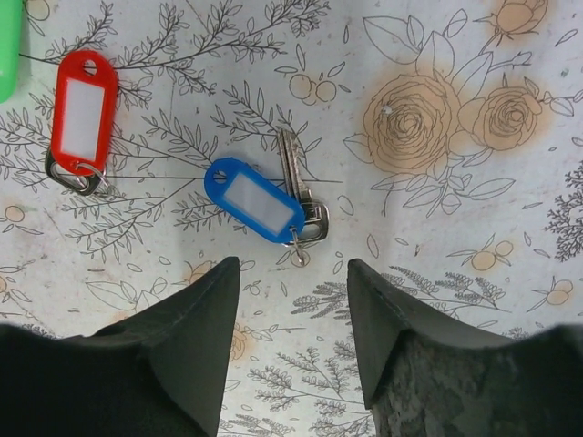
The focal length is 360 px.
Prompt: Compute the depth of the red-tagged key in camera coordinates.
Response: 141 mm.

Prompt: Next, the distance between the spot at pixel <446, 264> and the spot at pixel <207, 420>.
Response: 127 mm.

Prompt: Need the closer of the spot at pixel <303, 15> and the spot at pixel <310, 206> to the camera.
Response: The spot at pixel <303, 15>.

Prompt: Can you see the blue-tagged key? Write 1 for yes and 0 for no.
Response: 1

